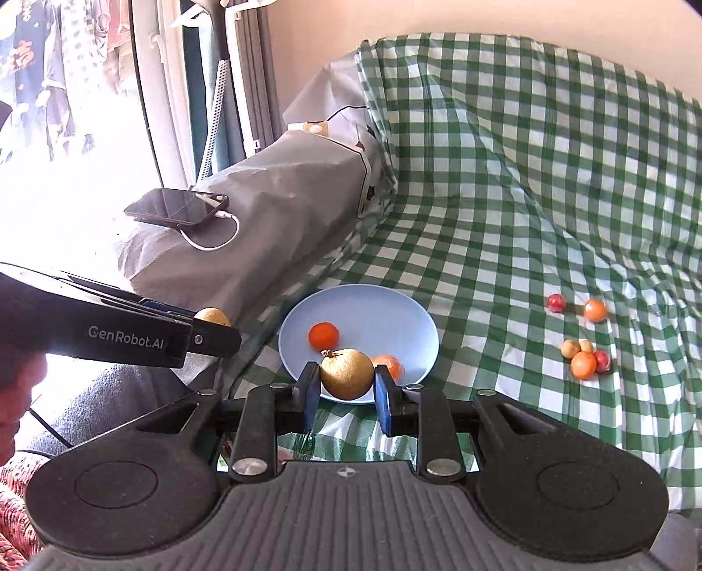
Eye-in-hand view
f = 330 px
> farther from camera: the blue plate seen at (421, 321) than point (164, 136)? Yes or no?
No
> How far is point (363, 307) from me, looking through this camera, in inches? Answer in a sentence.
Point (363, 307) has a depth from the camera of 18 inches.
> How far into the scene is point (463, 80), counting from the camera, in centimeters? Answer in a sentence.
The depth of point (463, 80) is 58 centimeters.
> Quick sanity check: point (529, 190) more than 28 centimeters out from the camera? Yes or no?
Yes
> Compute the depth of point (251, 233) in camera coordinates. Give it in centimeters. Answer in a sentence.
Along the camera's viewing axis, point (251, 233) is 42 centimeters out.
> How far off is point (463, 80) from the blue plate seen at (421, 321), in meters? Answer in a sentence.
The vector from the blue plate seen at (421, 321) to point (463, 80) has a length of 0.55 meters.
